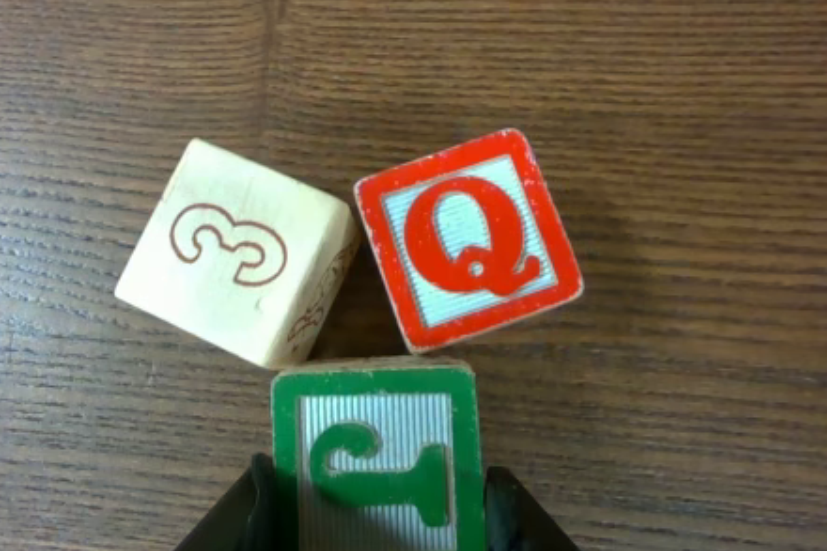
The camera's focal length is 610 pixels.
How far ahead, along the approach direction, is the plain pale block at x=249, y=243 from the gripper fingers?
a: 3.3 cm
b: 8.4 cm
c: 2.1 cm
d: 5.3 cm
c

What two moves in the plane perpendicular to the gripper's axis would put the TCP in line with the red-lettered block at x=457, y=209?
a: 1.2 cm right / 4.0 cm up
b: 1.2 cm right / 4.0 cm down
a

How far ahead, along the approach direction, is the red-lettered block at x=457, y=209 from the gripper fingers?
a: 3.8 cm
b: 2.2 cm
b

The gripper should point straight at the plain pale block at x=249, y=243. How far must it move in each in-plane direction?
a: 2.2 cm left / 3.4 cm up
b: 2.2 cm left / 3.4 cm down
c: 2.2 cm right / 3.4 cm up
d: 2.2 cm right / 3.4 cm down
a

